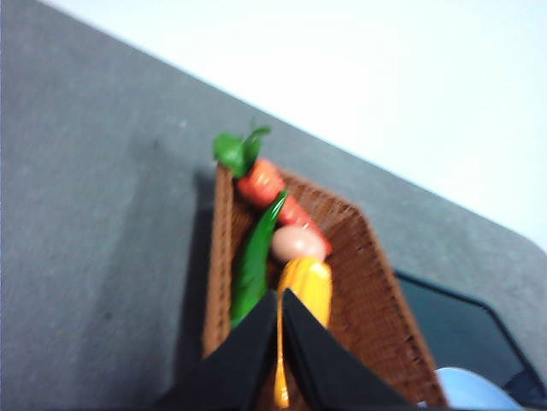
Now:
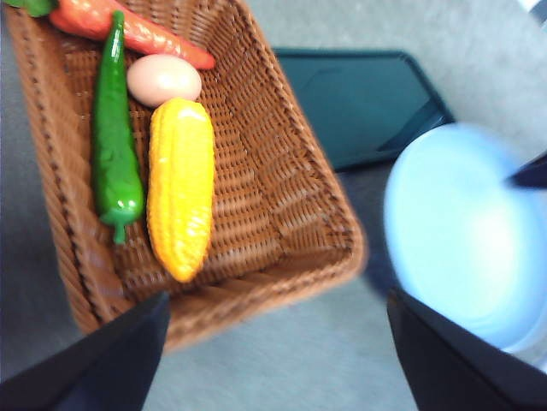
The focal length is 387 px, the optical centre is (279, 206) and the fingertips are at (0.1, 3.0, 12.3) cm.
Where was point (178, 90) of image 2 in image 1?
[308, 254]
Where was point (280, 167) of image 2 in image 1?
[379, 347]
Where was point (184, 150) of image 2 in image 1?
[310, 291]
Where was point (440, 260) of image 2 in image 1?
out of view
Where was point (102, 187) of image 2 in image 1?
[240, 298]
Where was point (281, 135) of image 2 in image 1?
[384, 318]
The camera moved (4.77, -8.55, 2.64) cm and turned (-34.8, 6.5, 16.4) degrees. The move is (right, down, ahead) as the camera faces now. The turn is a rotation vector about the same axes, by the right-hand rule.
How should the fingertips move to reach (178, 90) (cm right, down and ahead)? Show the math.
Match in image 1: (308, 254)
Lens distortion: small
Without the rotation = (308, 254) rotated by (34.8, -6.5, -16.4) degrees = (241, 1)
Parallax in y = 1 − 90 = -89 px
Pixels from centre = 1 − 206 = -205 px
Depth = (focal length × move down − pixels from centre × move ahead) / parallax = (387 × (-8.55) − (-205) × 2.64) / (-89) = (-3308.85 − (-541.2)) / (-89) = -2767.65 / (-89) = 31.1 cm
Right of the camera = (x − centre x) × depth / focal length = (178 − 279) × 31.1 / 387 = -8.1 cm
Down from the camera = (y − centre y) × depth / focal length = (90 − 206) × 31.1 / 387 = -9.3 cm
Offset = (right, down, depth) − fingertips = (-8.1, -9.3, 31.1) − (0.1, 3.0, 12.3) = (-8.2, -12.3, 18.8) cm
Would closing now pinch that exact spot? no
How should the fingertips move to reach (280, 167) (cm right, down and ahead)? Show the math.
Match in image 1: (379, 347)
Lens distortion: small
Without the rotation = (379, 347) rotated by (34.8, -6.5, -16.4) degrees = (332, 79)
Parallax in y = 79 − 167 = -88 px
Pixels from centre = 79 − 206 = -127 px
Depth = (focal length × move down − pixels from centre × move ahead) / parallax = (387 × (-8.55) − (-127) × 2.64) / (-88) = (-3308.85 − (-335.28)) / (-88) = -2973.57 / (-88) = 33.8 cm
Right of the camera = (x − centre x) × depth / focal length = (280 − 279) × 33.8 / 387 = 0.1 cm
Down from the camera = (y − centre y) × depth / focal length = (167 − 206) × 33.8 / 387 = -3.4 cm
Offset = (right, down, depth) − fingertips = (0.1, -3.4, 33.8) − (0.1, 3.0, 12.3) = (0.0, -6.4, 21.5) cm
Would closing now pinch that exact spot? no
